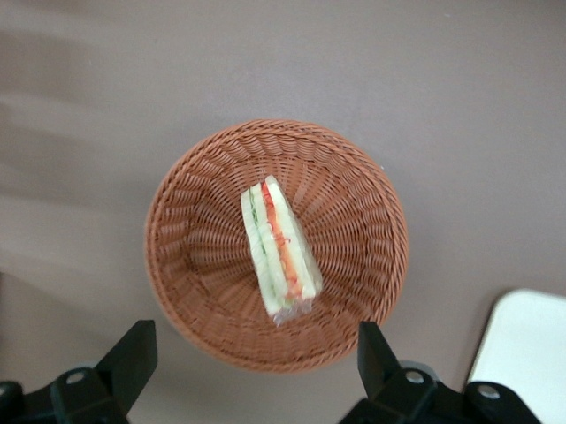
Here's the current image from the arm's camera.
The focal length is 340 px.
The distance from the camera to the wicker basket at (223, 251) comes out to 43cm.
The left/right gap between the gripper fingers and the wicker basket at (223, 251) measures 6cm left.
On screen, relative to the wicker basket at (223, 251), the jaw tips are lower.
